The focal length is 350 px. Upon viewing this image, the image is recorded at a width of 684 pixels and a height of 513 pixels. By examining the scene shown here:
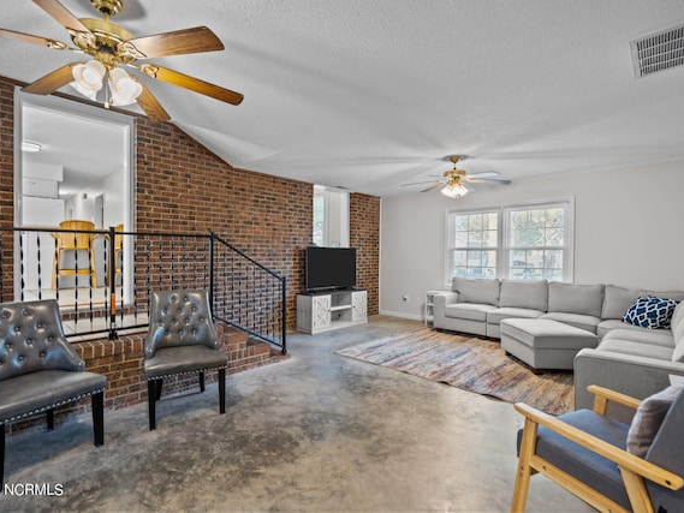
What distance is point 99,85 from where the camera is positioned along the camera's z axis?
1908 millimetres

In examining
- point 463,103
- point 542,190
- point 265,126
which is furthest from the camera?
point 542,190

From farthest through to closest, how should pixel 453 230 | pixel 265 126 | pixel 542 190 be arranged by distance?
1. pixel 453 230
2. pixel 542 190
3. pixel 265 126

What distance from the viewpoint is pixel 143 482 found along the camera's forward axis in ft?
6.59

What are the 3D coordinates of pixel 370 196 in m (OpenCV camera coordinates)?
(0.59, -1.24, 7.28)

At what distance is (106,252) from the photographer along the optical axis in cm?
497

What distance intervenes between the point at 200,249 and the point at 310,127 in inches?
86.1

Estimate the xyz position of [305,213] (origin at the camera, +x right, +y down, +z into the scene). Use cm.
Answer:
(-62, -74, 602)

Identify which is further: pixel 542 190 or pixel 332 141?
pixel 542 190

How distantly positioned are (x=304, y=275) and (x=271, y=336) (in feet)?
3.96

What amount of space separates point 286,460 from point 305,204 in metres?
4.37

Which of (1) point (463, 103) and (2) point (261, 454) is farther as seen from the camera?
(1) point (463, 103)

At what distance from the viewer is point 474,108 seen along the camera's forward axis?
9.75ft

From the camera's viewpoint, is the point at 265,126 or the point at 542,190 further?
the point at 542,190

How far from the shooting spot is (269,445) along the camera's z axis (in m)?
2.41

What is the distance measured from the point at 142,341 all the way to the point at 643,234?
6007 mm

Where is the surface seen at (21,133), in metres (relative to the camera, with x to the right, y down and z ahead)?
(-2.87, -1.10, 3.14)

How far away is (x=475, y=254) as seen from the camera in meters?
6.25

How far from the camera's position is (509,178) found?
220 inches

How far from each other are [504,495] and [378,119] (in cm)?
294

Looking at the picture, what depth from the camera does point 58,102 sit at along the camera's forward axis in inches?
133

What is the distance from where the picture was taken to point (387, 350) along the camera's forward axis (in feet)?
15.3

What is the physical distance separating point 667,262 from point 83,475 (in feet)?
20.6
